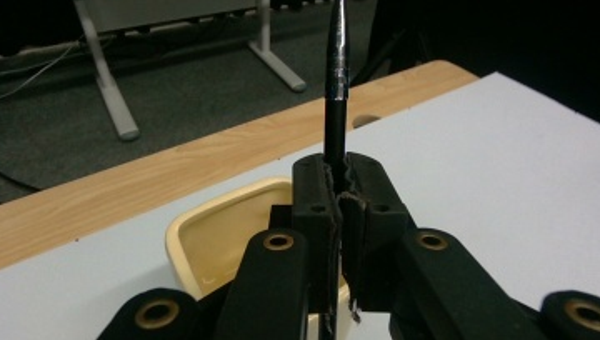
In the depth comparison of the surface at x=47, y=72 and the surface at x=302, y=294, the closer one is the surface at x=302, y=294.
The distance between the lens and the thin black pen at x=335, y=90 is 100 millimetres.
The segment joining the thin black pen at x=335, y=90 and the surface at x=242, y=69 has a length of 1737 millimetres.
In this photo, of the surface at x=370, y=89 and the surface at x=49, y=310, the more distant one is the surface at x=370, y=89.
